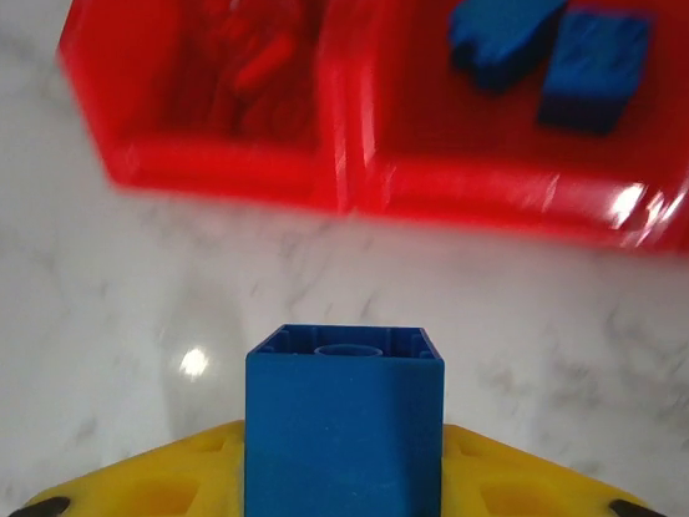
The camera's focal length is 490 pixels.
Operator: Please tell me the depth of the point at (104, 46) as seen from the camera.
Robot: 20.8 centimetres from the camera.
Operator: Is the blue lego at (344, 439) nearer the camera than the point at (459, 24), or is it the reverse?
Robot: That would be the blue lego at (344, 439).
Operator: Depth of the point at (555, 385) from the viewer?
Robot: Maybe 19.9 centimetres.
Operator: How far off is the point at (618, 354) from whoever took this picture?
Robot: 19.7 centimetres from the camera.
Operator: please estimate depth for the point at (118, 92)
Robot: Depth: 21.9 centimetres.
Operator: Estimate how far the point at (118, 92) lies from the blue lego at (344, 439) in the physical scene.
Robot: About 20.4 centimetres apart.
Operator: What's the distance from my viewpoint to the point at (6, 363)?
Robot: Close to 25.8 centimetres.
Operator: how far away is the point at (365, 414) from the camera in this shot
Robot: Approximately 7.5 centimetres.
